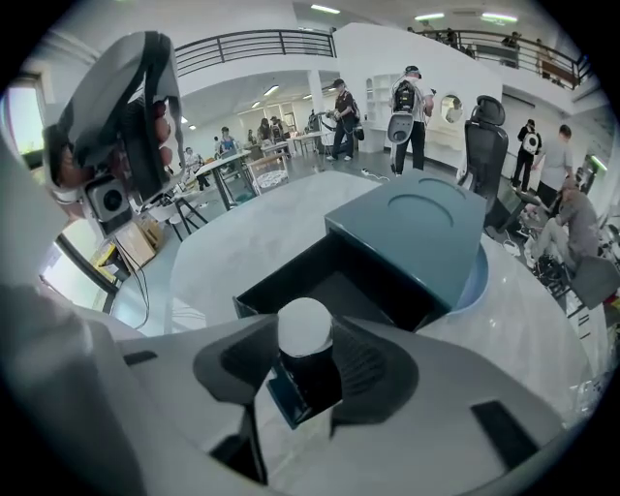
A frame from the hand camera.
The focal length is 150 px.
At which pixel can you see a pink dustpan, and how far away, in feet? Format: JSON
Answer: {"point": null, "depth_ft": null}
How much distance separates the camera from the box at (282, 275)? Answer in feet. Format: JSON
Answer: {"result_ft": 0.5}
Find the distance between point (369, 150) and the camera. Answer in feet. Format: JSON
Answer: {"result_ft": 11.2}
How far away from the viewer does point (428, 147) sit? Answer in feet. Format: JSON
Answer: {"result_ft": 7.7}
